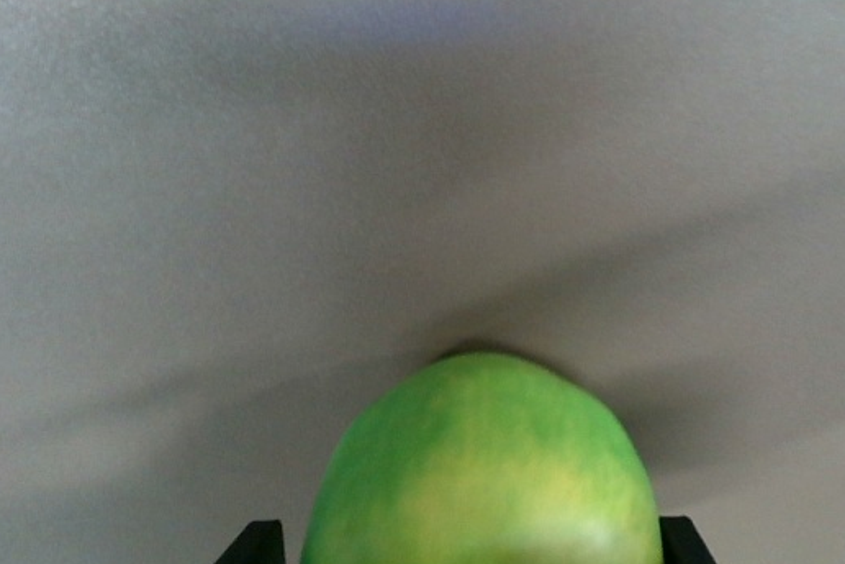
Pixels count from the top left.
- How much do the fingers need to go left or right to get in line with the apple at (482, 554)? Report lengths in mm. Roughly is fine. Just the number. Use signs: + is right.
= 5
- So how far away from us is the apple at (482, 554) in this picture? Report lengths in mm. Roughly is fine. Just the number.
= 114
